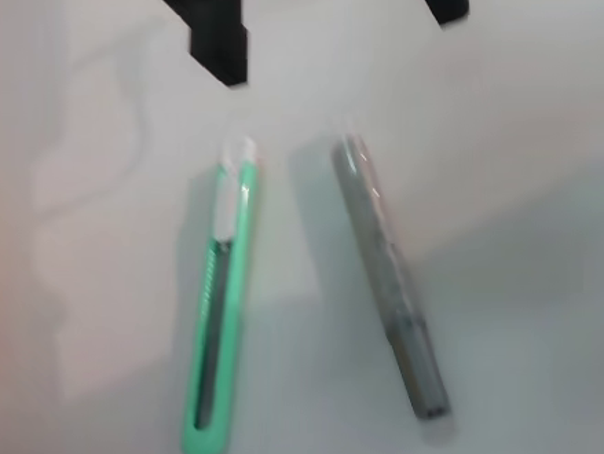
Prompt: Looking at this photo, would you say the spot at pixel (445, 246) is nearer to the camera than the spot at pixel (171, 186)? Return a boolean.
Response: True

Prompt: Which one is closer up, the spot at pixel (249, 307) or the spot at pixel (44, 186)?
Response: The spot at pixel (249, 307)

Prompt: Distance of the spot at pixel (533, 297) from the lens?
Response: 28.2 cm

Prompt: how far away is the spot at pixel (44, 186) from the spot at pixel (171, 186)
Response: 6.0 cm

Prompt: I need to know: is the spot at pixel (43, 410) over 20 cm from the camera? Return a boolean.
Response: True

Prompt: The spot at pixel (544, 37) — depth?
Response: 33.4 cm

